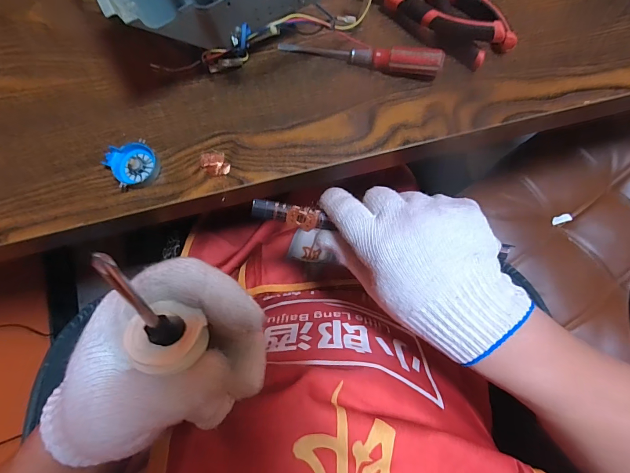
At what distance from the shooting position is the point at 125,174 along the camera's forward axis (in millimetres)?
316

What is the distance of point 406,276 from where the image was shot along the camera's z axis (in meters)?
0.235

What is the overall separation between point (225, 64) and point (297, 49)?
0.237 feet

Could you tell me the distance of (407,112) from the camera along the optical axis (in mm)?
326

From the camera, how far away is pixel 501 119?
321 millimetres

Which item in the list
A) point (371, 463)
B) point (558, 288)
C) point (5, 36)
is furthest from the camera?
point (558, 288)

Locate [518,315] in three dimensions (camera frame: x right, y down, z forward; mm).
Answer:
(137, 53, 235)

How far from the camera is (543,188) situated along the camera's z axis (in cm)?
61.6

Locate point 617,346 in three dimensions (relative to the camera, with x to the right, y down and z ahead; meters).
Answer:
(0.457, 0.166, 0.528)

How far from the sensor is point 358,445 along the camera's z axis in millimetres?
218

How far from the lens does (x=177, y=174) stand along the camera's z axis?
32.0cm

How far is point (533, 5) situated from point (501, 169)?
12.17 inches

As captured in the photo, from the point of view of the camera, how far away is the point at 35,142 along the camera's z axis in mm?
329

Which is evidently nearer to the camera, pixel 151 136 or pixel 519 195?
pixel 151 136

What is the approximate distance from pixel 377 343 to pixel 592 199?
55.9 centimetres

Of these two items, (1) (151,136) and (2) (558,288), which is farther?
(2) (558,288)

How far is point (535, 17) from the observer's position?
0.346 meters

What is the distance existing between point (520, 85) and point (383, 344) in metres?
0.275

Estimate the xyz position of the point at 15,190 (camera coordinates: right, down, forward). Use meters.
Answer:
(-0.274, -0.042, 0.320)

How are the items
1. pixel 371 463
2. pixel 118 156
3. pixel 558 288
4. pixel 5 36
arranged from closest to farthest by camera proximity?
pixel 371 463, pixel 118 156, pixel 5 36, pixel 558 288

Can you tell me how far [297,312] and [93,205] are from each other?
8.47 inches
